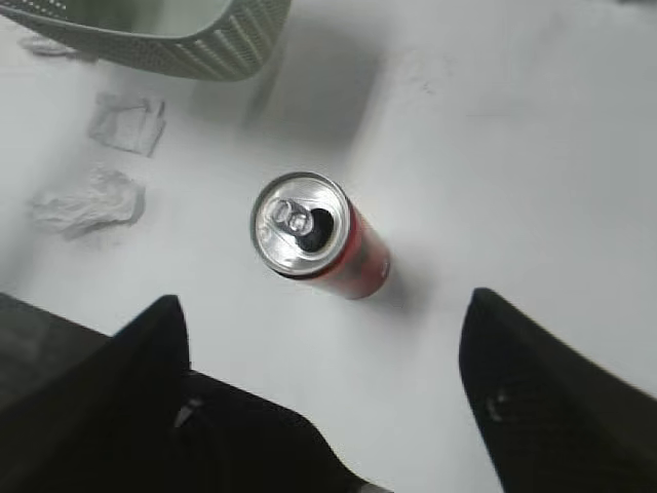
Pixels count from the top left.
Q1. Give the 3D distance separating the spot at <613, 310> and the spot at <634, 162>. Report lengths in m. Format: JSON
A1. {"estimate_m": 0.109}

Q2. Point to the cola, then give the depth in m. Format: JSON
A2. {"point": [313, 231], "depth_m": 0.250}

